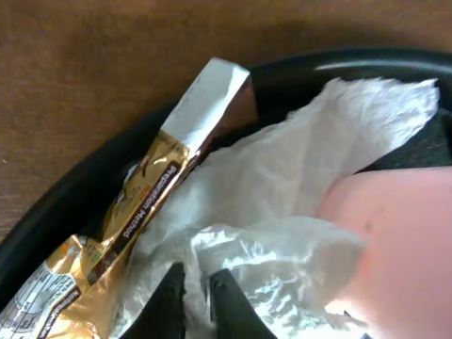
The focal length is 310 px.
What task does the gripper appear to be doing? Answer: It seems to be picking up or reaching for the crumpled white material.
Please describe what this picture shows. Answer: A gold and brown wrapper, some crumpled white material and a smooth pink object lie in a black, curved-edged container on a brown surface, with dark gripper tips at the bottom.
How much higher or lower than the tool line is the round black tray at (40,235), as seen by the wrist camera? Answer: Moving 1.2cm up aligns it.
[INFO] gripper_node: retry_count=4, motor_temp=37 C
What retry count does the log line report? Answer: 4 retries
What's the distance to the crumpled white napkin at (295,188) from the camera position? Answer: 11.4cm from the camera.
Operator question: is the round black tray at (40,235) to the gripper's left in this view? Write 1 for yes and 0 for no. Answer: 1
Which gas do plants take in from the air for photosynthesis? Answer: Carbon dioxide
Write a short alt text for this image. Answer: Close-up of a gripper above a shiny wrapper, crumpled white material and a pink object in a black dish.
